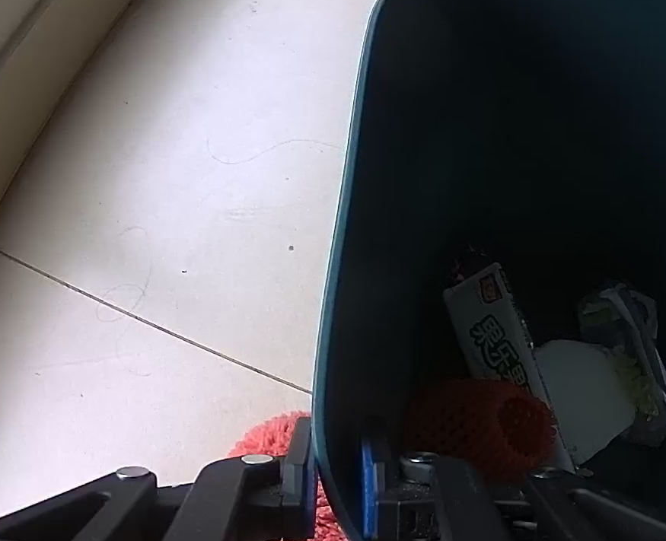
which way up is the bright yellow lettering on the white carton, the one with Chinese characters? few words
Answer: Lettering is dark, not yellow
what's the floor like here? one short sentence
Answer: It's a pale tiled floor with a dark seam and a few stray hairs on it.
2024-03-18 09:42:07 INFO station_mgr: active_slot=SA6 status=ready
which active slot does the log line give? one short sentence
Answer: The active slot is SA6.
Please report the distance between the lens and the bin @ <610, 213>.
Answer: Approx. 27.6 cm
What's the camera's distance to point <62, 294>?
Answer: Approx. 41.2 cm
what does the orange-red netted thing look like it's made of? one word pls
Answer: Foam
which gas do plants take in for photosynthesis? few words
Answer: Carbon dioxide
